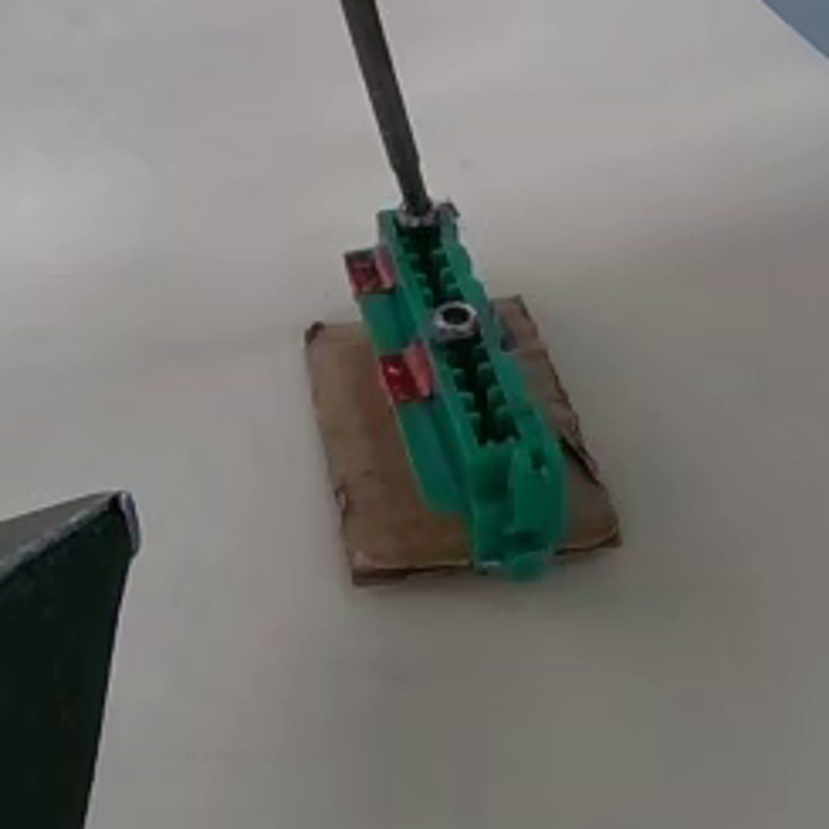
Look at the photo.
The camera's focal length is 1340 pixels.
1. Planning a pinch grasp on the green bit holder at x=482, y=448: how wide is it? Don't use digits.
fourteen millimetres
